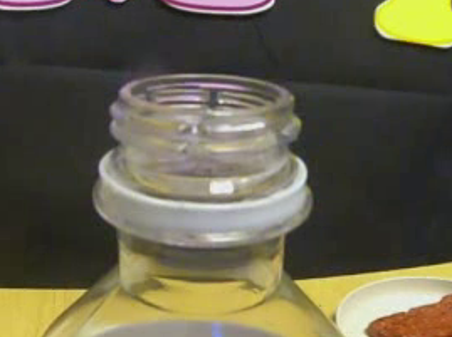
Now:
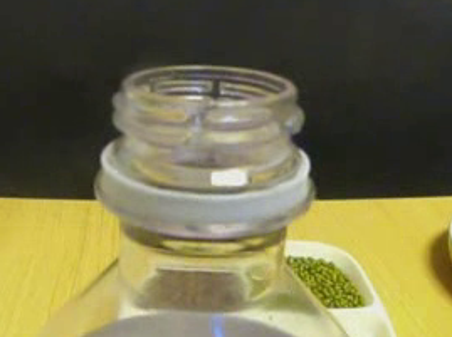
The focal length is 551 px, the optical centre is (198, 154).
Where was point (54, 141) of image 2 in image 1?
[8, 238]
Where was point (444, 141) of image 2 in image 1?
[361, 219]
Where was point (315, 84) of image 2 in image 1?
hidden
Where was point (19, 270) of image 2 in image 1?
out of view
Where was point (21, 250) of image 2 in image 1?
out of view
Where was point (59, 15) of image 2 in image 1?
[12, 129]
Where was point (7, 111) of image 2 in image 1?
out of view
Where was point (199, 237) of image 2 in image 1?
moved
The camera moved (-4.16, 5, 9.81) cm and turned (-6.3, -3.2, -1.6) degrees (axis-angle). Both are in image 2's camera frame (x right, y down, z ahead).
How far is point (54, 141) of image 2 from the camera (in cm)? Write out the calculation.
In image 1: (8, 238)
Lens distortion: too large to triangulate
Estimated depth ≈ 54.9 cm
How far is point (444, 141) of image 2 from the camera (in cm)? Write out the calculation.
In image 1: (361, 219)
Lens distortion: too large to triangulate
Estimated depth ≈ 66.5 cm
